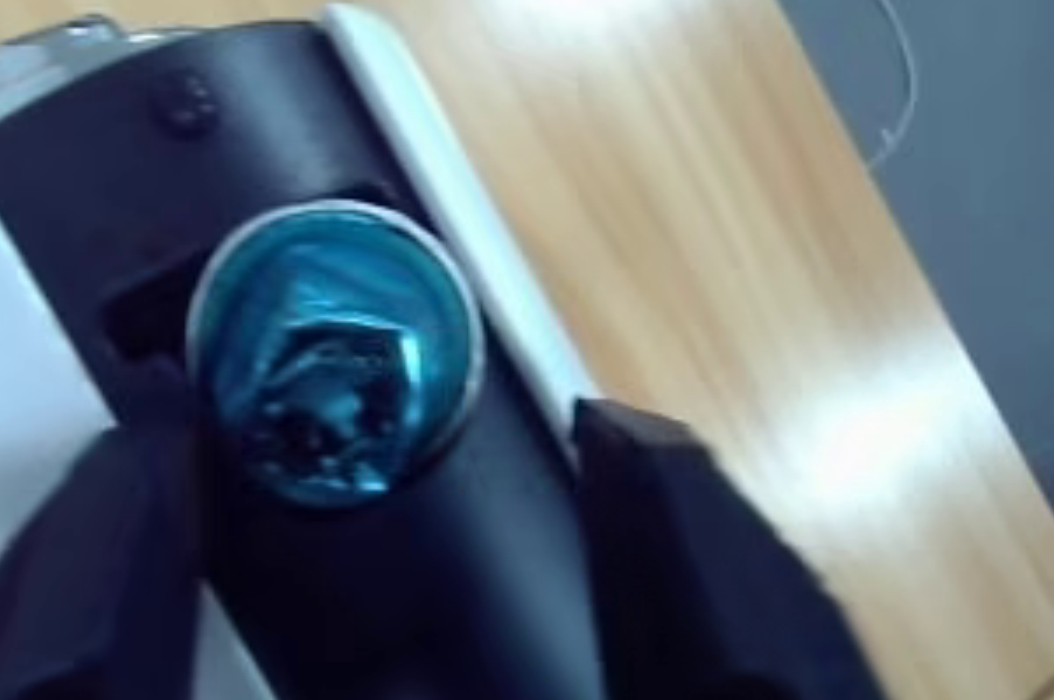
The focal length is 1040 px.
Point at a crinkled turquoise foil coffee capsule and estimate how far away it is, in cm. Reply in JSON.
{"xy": [334, 348], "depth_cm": 12.0}
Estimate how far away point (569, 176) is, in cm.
40.6
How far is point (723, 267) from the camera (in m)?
0.426
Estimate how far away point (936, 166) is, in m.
1.607
